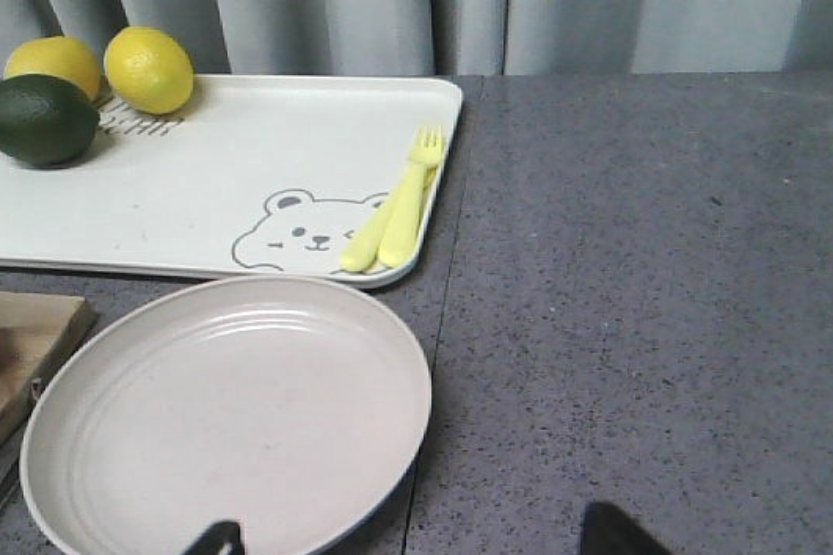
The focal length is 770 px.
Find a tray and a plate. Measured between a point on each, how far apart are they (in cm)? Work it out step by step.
Tray: pixel (200, 192), depth ≈ 56.7 cm
Plate: pixel (262, 403), depth ≈ 40.6 cm
Gap across the image ≈ 16.6 cm
Depth gap = 56.7 − 40.6 = 16.1 cm
Total distance = √(gap across the image² + depth gap²) = √(16.6² + 16.1²) = 23.1 cm
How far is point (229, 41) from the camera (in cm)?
68.2
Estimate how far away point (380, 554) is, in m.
0.335
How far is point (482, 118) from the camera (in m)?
0.612
